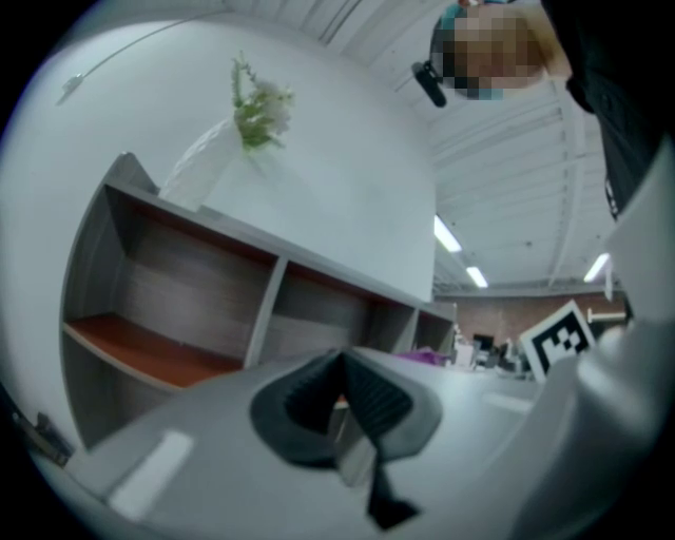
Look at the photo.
[INFO] the spot at (352, 225) z-depth: 43.2 cm
[INFO] depth reading for the spot at (483, 294): 397.1 cm
[INFO] nearer the camera, the spot at (293, 167) or the spot at (426, 156): The spot at (293, 167)
[INFO] straight-line distance the spot at (426, 156) to the spot at (352, 225): 88.1 cm
